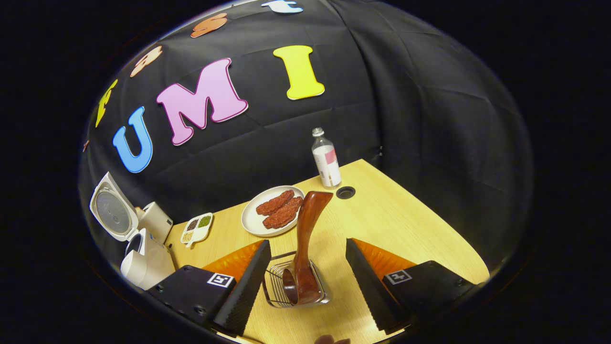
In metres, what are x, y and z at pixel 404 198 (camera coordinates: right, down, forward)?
(0.247, 0.065, 0.325)

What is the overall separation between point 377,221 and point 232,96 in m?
0.637

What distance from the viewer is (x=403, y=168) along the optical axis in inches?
27.45

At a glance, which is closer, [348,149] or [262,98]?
[262,98]

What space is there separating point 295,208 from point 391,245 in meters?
0.258

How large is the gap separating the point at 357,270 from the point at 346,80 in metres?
0.738

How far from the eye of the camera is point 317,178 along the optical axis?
521mm

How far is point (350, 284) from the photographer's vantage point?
18.8cm

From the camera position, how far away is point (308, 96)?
1.745 feet

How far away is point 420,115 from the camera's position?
1.575 ft

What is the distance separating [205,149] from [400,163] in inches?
36.19

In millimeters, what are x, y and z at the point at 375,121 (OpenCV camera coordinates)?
(355, -318, 681)

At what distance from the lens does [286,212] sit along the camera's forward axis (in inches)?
15.37

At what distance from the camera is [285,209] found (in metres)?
0.402

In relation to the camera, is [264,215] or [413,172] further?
[413,172]

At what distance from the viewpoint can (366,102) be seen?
2.035 feet

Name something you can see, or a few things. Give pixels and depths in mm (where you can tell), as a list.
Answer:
- rice cooker (148, 260)
- tabletop (345, 192): 417 mm
- pale wooden table (405, 229): 250 mm
- wooden spoon (306, 243): 168 mm
- small bottle (326, 158): 392 mm
- wire chopstick holder (276, 286)

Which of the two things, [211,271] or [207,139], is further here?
[207,139]
